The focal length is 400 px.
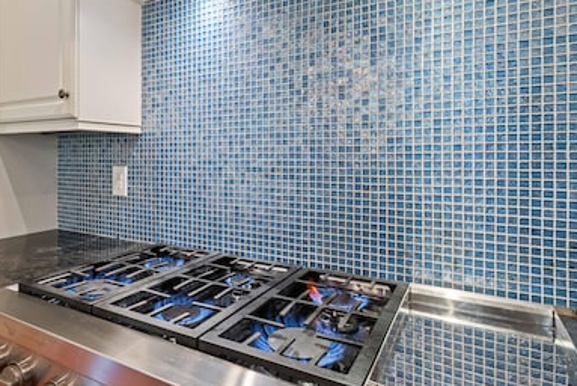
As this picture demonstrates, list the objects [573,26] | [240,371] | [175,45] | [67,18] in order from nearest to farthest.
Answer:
1. [240,371]
2. [573,26]
3. [67,18]
4. [175,45]

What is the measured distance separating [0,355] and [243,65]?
107 centimetres

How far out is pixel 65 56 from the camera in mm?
1236

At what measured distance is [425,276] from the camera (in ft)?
3.85

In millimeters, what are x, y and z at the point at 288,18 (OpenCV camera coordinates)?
(-10, -554, 1278)

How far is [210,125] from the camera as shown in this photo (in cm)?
141

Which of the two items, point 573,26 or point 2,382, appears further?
point 573,26

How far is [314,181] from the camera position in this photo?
1.28 meters

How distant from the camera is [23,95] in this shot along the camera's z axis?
4.40 ft

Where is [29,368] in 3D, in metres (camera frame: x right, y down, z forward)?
(-0.56, 0.38, 0.80)

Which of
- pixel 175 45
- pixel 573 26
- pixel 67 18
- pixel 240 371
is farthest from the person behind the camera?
pixel 175 45

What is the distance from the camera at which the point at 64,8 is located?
4.01 ft

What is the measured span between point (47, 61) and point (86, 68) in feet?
0.52

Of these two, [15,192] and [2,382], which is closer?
[2,382]

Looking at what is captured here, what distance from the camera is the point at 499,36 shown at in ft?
3.54

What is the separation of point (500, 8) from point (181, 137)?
1016 millimetres

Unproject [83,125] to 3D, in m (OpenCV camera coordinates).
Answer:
(-0.71, -0.23, 1.28)

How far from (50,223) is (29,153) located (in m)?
0.36

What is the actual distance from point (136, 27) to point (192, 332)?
1.22m

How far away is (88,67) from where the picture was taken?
1.28m

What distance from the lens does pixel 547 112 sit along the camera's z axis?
106 cm

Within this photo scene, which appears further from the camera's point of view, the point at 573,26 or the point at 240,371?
the point at 573,26

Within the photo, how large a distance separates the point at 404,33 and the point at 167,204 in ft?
3.20
